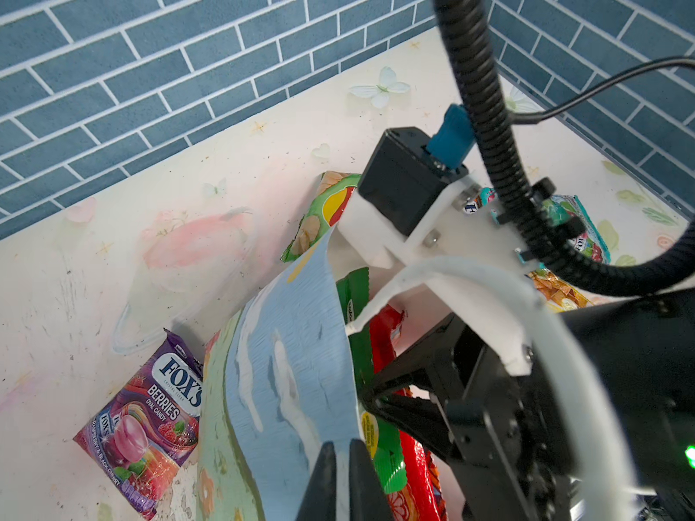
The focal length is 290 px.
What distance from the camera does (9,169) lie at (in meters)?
0.442

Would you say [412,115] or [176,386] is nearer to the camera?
[176,386]

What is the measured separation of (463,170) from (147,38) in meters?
0.531

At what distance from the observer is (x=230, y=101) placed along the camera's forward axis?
55.9cm

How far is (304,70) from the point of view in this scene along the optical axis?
1.968 ft

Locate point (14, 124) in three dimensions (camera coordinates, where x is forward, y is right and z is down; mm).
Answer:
(414, -470, -180)

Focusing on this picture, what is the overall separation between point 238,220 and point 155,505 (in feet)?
1.181

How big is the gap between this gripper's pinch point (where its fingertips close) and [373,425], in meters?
0.088

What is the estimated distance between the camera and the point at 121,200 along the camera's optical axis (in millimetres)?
499

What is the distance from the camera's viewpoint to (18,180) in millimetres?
457

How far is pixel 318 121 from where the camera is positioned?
562mm

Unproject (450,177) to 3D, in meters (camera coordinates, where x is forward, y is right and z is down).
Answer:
(0.108, 0.037, -0.027)

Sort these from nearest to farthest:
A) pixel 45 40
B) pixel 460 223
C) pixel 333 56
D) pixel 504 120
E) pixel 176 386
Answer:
pixel 504 120
pixel 460 223
pixel 176 386
pixel 45 40
pixel 333 56

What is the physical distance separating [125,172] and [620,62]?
2.809ft

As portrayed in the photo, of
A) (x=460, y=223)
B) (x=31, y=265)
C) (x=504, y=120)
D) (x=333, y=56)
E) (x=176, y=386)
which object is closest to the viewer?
(x=504, y=120)

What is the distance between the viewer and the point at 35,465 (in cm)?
33.4

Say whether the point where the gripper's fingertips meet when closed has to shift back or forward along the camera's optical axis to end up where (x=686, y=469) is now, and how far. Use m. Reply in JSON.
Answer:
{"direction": "back", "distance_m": 0.018}

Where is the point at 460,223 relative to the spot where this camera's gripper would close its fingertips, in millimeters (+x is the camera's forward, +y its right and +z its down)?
(19, 44, -69)

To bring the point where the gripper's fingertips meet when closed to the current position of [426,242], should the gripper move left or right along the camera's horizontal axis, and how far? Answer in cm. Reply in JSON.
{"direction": "right", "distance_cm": 3.2}

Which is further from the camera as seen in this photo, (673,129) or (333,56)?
(333,56)

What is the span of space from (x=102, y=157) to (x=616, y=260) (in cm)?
82.9

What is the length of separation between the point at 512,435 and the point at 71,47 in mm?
607

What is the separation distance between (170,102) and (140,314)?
0.336 m

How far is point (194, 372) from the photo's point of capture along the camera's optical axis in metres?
0.356

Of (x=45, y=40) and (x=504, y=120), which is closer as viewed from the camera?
(x=504, y=120)

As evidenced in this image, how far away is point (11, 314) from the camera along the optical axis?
1.367 ft

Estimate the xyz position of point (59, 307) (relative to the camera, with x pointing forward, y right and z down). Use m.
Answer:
(0.420, -0.427, 0.065)
